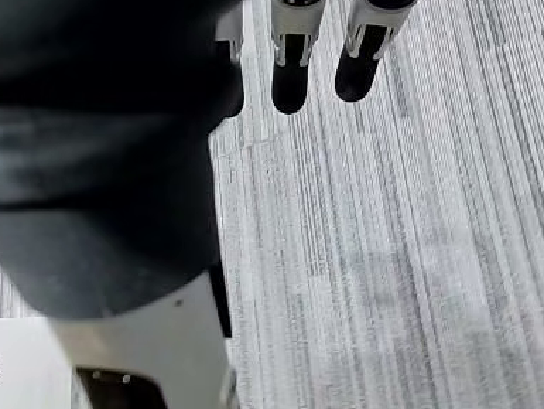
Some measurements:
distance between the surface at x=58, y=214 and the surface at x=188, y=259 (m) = 0.021
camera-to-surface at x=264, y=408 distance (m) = 0.705
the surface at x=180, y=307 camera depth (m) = 0.072
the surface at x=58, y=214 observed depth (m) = 0.056
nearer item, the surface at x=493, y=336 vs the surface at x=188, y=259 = surface at x=188, y=259
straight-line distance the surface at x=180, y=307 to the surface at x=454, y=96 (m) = 0.639
